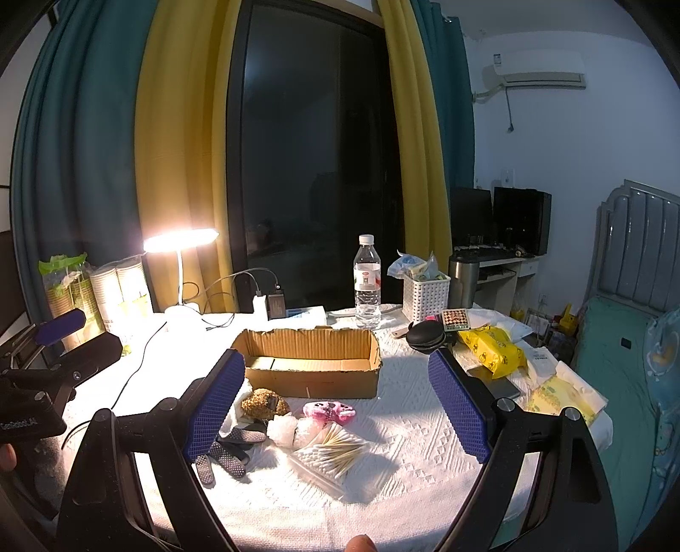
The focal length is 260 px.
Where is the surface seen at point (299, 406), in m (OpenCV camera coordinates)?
(-0.059, 0.210, 0.386)

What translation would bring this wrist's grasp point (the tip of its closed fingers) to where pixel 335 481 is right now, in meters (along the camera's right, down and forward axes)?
(-0.002, 0.200, 0.106)

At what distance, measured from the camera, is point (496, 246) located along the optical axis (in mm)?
1626

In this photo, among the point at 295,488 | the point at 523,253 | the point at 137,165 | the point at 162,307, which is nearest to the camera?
the point at 295,488

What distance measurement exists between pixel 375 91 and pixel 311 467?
142.8 cm

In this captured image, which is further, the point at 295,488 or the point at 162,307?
the point at 162,307

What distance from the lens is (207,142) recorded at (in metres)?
0.66

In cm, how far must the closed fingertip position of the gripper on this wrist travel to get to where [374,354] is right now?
34.3

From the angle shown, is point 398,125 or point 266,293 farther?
point 398,125

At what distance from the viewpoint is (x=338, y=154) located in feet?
3.50

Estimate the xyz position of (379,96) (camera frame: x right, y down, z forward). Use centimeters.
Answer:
(21.7, -90.9, 107.3)

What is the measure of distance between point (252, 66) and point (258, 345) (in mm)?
1065

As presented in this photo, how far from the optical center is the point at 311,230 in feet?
3.60

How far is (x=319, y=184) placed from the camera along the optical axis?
106.4 cm

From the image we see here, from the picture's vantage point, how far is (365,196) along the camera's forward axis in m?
1.18

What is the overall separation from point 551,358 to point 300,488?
1.684 ft

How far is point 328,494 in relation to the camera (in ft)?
0.76

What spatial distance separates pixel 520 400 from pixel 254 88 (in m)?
1.27

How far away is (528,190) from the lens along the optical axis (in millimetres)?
1397

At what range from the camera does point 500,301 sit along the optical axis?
5.232ft

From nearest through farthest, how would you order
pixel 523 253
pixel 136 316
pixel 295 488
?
pixel 295 488, pixel 136 316, pixel 523 253

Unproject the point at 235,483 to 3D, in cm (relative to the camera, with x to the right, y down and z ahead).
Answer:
(-12.7, 26.0, 23.4)

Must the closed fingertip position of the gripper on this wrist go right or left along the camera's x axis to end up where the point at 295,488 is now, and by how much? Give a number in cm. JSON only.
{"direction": "left", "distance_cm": 5.1}

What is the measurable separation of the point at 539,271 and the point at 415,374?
193.8cm

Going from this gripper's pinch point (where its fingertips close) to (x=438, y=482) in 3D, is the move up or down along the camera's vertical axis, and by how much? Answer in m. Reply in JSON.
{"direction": "down", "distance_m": 0.216}

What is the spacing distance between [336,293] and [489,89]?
2199 mm

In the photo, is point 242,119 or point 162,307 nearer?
point 162,307
